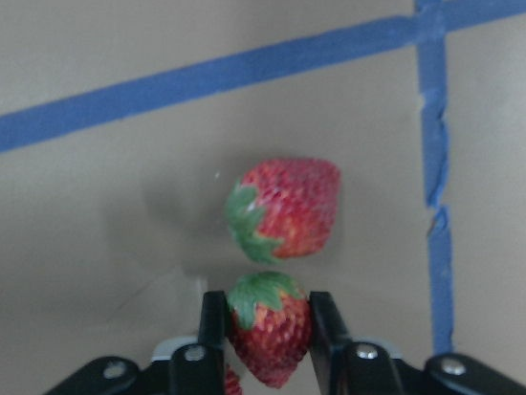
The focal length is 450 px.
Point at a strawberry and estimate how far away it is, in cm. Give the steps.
Location: (280, 208)
Endpoints: (225, 210), (335, 210)
Size in pixels = 335 - 225 = 110 px
True size ≈ 3.2 cm
Depth = focal length * true size / size in pixels = 450 * 3.2 / 110 = 13.1 cm
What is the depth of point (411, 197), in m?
0.16
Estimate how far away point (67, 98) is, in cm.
12.9
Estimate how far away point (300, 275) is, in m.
0.16
